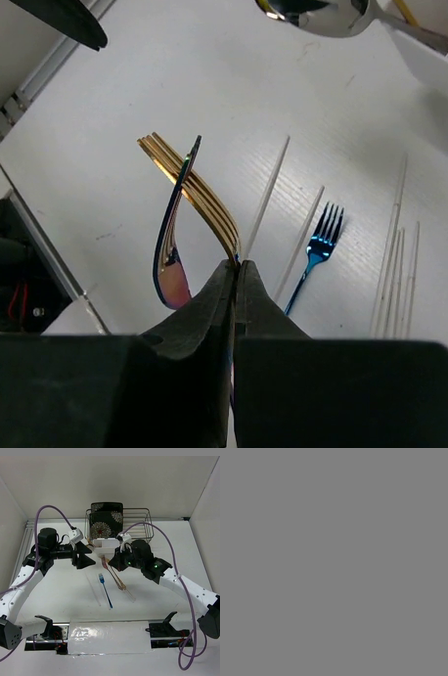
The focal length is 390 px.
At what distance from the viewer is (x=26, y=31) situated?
0.606m

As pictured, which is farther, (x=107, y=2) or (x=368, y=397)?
(x=107, y=2)

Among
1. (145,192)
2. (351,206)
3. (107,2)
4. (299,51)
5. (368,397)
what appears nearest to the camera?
(368,397)

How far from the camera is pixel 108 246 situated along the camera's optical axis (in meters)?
0.473

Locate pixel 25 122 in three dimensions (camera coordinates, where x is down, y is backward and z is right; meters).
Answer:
(-0.151, -0.587, -0.293)

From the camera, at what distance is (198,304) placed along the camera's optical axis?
0.098m

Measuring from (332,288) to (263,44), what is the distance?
11.31 inches

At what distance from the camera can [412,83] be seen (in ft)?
1.172

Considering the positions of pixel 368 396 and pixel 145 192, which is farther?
pixel 145 192

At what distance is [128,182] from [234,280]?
38.6cm

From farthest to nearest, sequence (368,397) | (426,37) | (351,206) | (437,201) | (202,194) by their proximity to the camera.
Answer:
1. (351,206)
2. (437,201)
3. (426,37)
4. (202,194)
5. (368,397)

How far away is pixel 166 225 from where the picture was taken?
13.6cm

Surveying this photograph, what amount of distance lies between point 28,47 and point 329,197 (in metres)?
0.549

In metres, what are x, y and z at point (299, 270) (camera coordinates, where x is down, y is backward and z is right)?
(0.045, -0.368, 0.073)

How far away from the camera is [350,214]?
358 millimetres

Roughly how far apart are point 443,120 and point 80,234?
0.428 meters

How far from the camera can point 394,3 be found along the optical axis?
0.778 feet

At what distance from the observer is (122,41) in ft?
1.767

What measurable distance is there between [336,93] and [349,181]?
0.320 feet

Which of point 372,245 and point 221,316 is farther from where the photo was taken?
point 372,245

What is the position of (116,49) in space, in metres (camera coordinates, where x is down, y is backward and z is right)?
(-0.242, -0.539, -0.148)

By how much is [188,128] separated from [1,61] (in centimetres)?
37.3

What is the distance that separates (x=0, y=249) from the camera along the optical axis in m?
0.474
